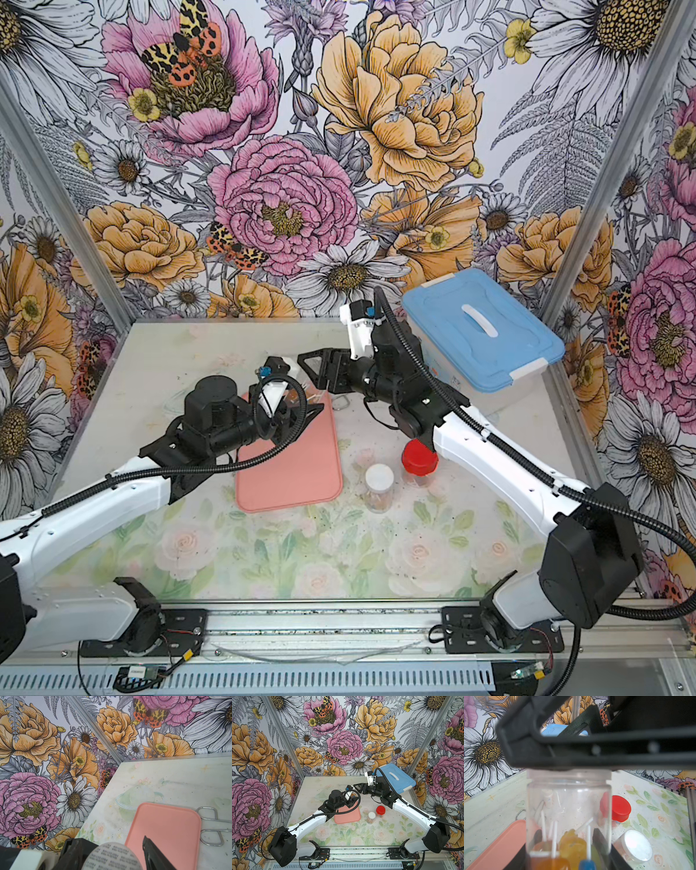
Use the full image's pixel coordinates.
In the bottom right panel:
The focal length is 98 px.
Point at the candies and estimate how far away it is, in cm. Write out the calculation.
Position in the image: (572, 843)
Edges: (564, 858), (583, 839)
Size in pixels = √((583 - 564)² + (858 - 839)²) = 27 px
Physical size ≈ 1.7 cm
Distance from the camera = focal length · physical size / size in pixels = 98 · 1.7 / 27 = 6.2 cm
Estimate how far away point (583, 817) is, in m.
0.067
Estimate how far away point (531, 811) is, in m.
0.068
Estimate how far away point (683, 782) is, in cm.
50.3
